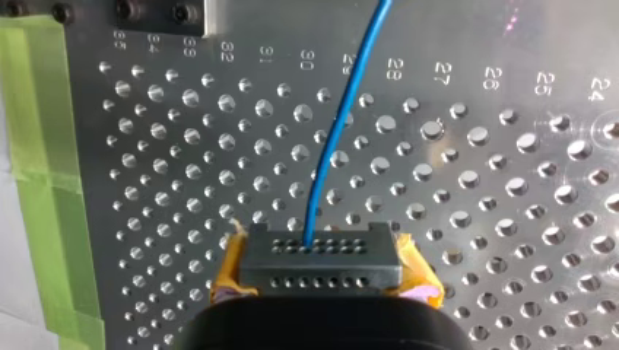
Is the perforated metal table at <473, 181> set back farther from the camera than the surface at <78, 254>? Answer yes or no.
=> no
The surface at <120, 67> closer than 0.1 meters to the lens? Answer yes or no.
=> no
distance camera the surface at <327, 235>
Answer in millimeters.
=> 118 millimeters from the camera.
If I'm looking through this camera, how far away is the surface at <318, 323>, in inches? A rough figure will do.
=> Roughly 3 inches.
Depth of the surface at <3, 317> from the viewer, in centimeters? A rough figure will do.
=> Around 33 centimeters.
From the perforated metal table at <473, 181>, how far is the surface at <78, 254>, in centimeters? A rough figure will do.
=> ~24 centimeters
